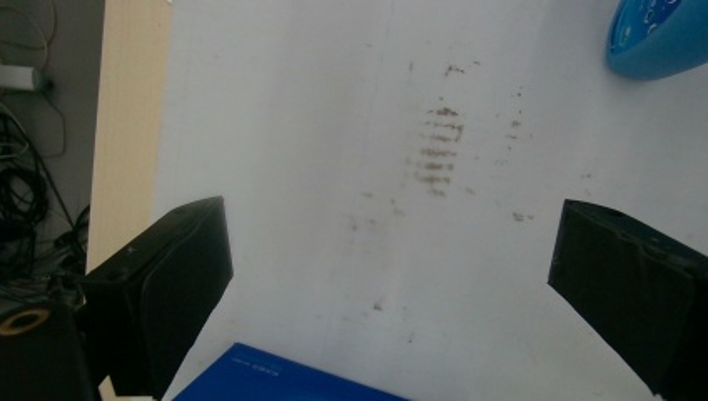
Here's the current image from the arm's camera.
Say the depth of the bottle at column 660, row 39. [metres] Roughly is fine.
approx. 0.20 m
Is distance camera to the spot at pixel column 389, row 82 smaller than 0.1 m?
nope
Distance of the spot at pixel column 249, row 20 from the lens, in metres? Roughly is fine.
approx. 0.32 m
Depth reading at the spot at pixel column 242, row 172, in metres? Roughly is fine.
approx. 0.34 m
